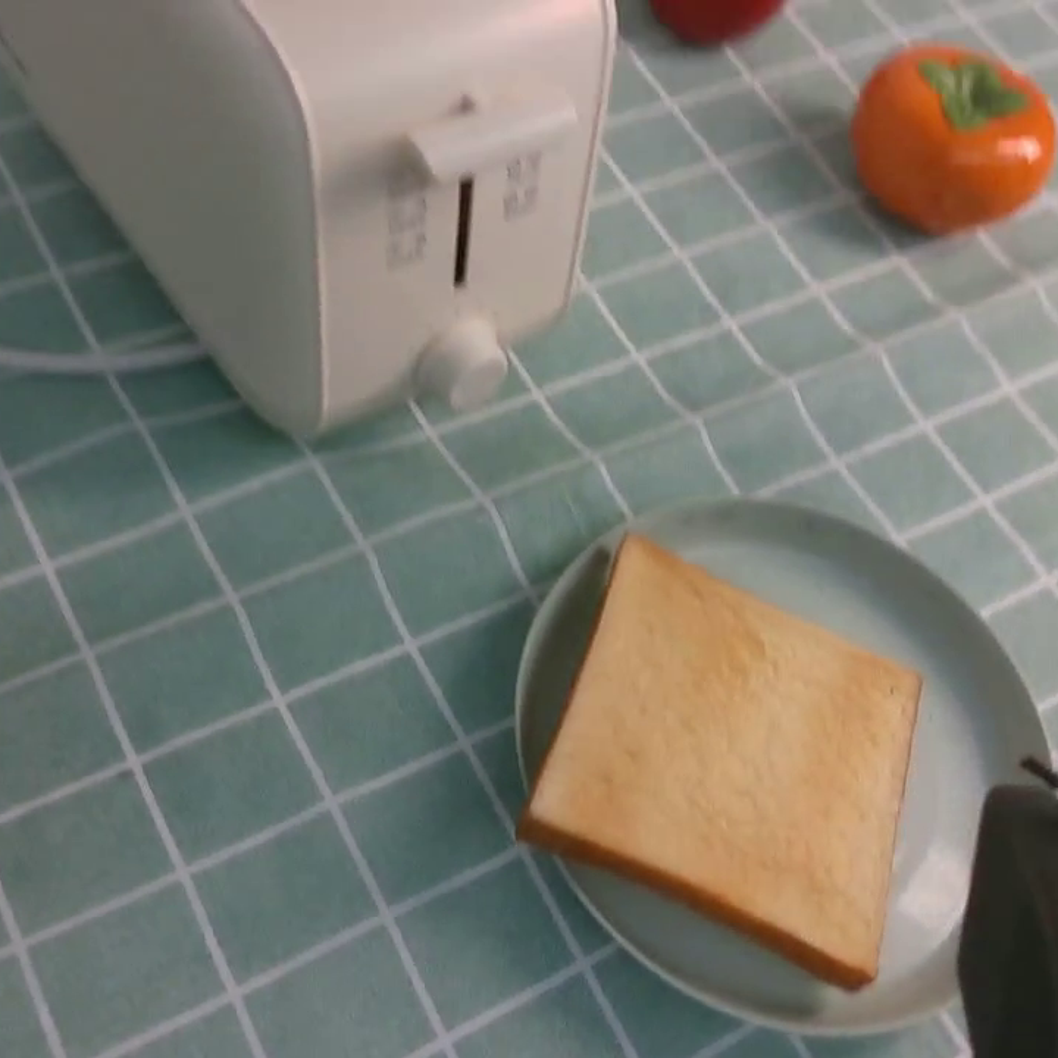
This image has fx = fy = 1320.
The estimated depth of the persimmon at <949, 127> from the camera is 51.8cm.
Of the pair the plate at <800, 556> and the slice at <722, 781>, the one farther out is the plate.
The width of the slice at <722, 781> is 10.3cm.
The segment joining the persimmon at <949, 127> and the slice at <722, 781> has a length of 28.7cm.
